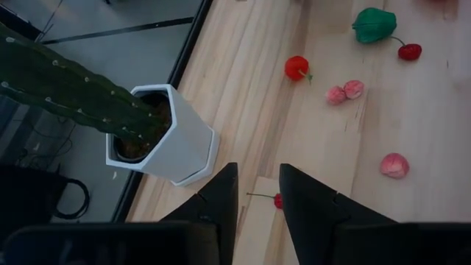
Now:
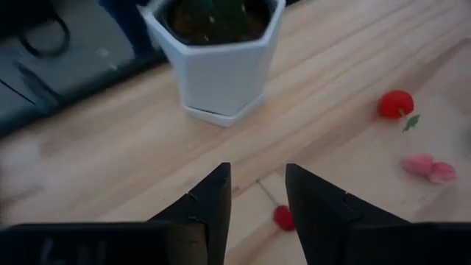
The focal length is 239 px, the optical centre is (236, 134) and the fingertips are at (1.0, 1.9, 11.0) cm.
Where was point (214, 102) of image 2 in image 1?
[187, 168]
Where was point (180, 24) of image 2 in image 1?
[131, 147]
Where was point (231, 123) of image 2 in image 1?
[210, 169]
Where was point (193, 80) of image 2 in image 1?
[162, 171]
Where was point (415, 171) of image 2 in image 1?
[336, 102]
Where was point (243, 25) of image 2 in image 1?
[160, 119]
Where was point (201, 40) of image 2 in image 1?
[146, 148]
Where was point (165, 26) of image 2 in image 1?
[121, 159]
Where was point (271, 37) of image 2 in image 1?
[177, 115]
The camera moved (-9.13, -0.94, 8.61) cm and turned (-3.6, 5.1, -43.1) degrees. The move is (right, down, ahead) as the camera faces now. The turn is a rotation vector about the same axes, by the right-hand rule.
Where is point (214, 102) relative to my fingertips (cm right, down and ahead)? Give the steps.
Same point in image 1: (187, 168)
Lens distortion: small
Without the rotation = (187, 168) rotated by (3.6, -5.1, 43.1) degrees = (161, 104)
Disparity in x = 161 − 214 = -53 px
Pixels from centre = 161 − 236 = -75 px
Depth = (focal length × move right − pixels from centre × move ahead) / disparity = (239 × (-9.13) − (-75) × 8.61) / (-53) = (-2182.07 − (-645.75)) / (-53) = -1536.32 / (-53) = 29.0 cm
Right of the camera = (x − centre x) × depth / focal length = (214 − 236) × 29.0 / 239 = -2.7 cm
Down from the camera = (y − centre y) × depth / focal length = (102 − 134) × 29.0 / 239 = -3.9 cm
From the fingertips = (right, down, depth) − fingertips = (-2.7, -3.9, 29.0) − (1.0, 1.9, 11.0) = (-3.7, -5.8, 18.0) cm
Would the fingertips close on that exact spot? no
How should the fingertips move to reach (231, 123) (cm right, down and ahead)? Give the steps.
Same point in image 1: (210, 169)
Lens distortion: small
Without the rotation = (210, 169) rotated by (3.6, -5.1, 43.1) degrees = (178, 120)
Disparity in x = 178 − 231 = -53 px
Pixels from centre = 178 − 236 = -58 px
Depth = (focal length × move right − pixels from centre × move ahead) / disparity = (239 × (-9.13) − (-58) × 8.61) / (-53) = (-2182.07 − (-499.38)) / (-53) = -1682.69 / (-53) = 31.7 cm
Right of the camera = (x − centre x) × depth / focal length = (231 − 236) × 31.7 / 239 = -0.7 cm
Down from the camera = (y − centre y) × depth / focal length = (123 − 134) × 31.7 / 239 = -1.5 cm
From the fingertips = (right, down, depth) − fingertips = (-0.7, -1.5, 31.7) − (1.0, 1.9, 11.0) = (-1.7, -3.4, 20.7) cm
Would the fingertips close on that exact spot? no
